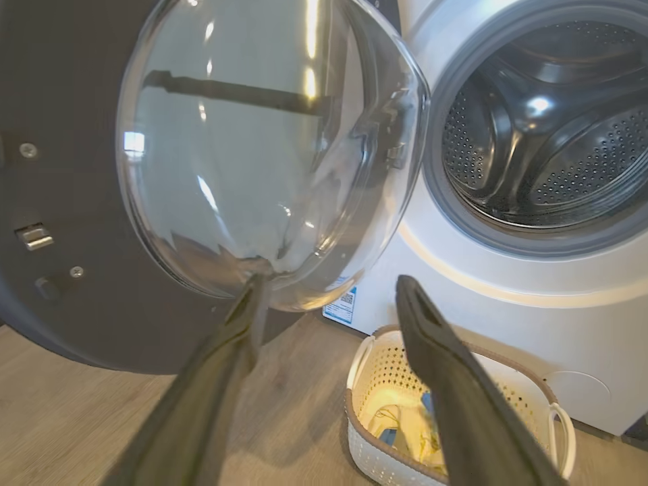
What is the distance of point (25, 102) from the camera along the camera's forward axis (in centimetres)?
14.9

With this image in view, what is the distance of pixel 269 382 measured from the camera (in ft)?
2.156

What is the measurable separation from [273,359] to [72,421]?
361 mm

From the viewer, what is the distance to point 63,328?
19.1 centimetres

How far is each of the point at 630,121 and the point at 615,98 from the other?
0.032 meters

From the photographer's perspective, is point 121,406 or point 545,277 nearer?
point 545,277

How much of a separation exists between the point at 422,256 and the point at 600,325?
280mm

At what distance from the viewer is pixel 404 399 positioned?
61.7 cm

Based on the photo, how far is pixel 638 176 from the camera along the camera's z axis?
0.380 meters

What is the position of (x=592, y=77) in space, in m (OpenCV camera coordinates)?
(0.311, -0.191, 0.360)

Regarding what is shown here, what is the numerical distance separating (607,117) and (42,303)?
0.555 meters

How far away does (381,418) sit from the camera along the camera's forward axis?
52.4cm

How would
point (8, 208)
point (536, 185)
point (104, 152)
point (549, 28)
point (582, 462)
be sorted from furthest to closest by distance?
point (582, 462) → point (536, 185) → point (549, 28) → point (104, 152) → point (8, 208)

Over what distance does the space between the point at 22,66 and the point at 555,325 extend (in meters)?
0.657

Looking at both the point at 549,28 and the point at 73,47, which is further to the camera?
the point at 549,28

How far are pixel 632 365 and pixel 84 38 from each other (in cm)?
73.3

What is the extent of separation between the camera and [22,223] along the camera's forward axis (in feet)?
0.530

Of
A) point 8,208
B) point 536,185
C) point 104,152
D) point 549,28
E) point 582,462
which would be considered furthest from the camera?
point 582,462

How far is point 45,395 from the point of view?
60.4 cm

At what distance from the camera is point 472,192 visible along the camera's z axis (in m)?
0.494

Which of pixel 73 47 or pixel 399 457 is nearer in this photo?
pixel 73 47

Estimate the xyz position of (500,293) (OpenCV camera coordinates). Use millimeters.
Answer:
(291, 85, 538)

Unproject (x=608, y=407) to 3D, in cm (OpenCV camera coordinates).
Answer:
(48.3, 28.0, 53.6)
